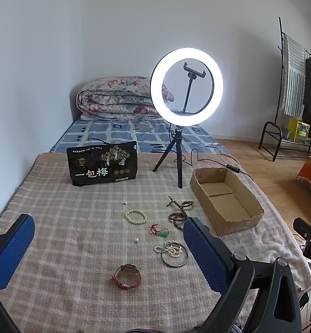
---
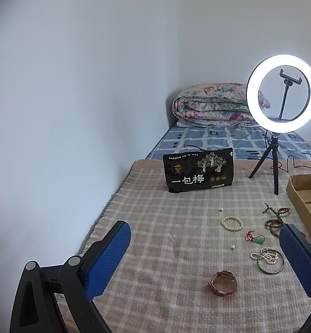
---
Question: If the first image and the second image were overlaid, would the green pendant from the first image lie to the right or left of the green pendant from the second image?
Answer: left

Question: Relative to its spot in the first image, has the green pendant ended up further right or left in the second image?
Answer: right

